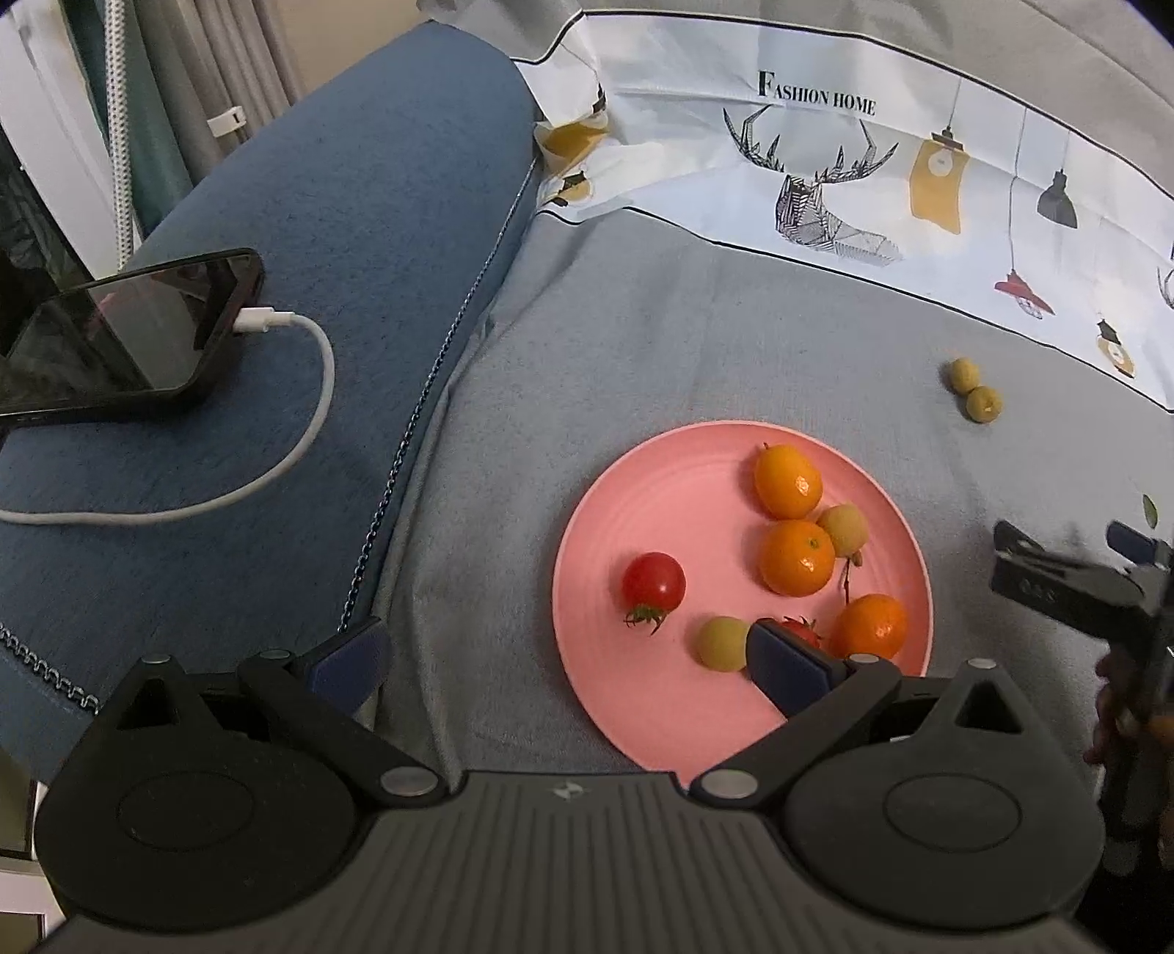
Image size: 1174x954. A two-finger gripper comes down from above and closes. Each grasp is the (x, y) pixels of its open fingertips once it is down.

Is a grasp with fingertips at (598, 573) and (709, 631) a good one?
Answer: No

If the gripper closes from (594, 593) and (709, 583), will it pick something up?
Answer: Yes

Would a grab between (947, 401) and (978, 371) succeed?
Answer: Yes

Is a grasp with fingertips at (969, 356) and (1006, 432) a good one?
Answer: No

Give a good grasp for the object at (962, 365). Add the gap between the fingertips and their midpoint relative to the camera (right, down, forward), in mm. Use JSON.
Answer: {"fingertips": [[943, 355], [1000, 434]], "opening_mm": 74, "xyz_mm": [295, -72, 320]}

